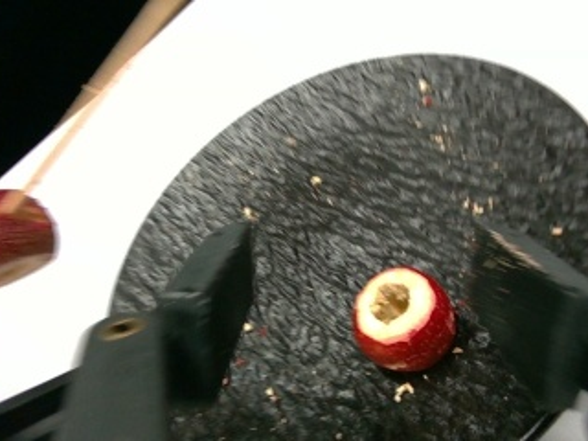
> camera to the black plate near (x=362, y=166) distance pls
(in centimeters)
18.7 cm
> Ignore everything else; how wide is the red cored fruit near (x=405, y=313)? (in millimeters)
30 mm
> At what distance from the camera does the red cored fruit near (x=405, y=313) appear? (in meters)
0.114 m
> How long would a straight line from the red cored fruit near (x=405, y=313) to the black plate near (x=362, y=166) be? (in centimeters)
8.9 cm
